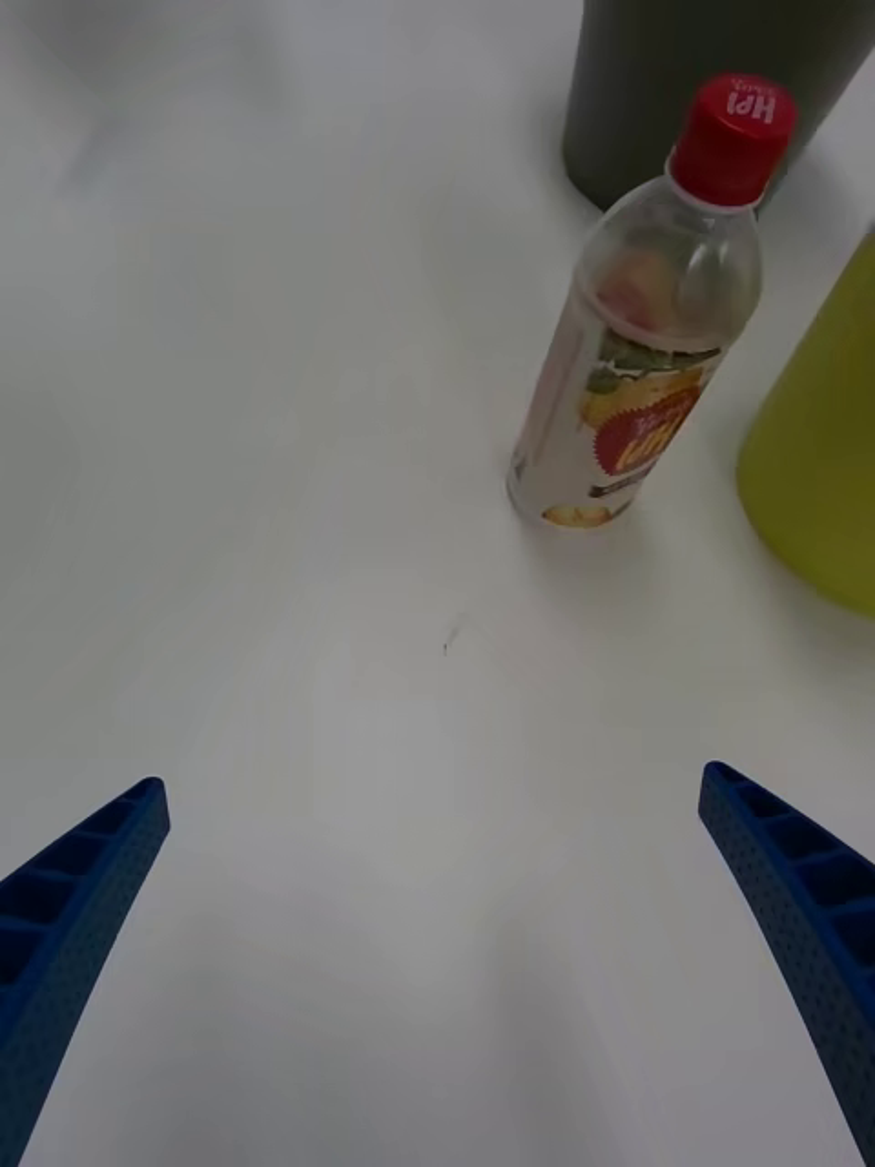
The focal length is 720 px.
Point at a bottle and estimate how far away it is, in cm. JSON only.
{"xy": [629, 347], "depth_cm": 26.1}
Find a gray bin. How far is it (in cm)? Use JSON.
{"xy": [638, 92], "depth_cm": 42.1}
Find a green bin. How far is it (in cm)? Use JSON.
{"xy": [819, 475], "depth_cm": 33.9}
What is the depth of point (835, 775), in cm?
34.0
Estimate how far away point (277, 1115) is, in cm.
25.1
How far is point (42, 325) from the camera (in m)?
0.383
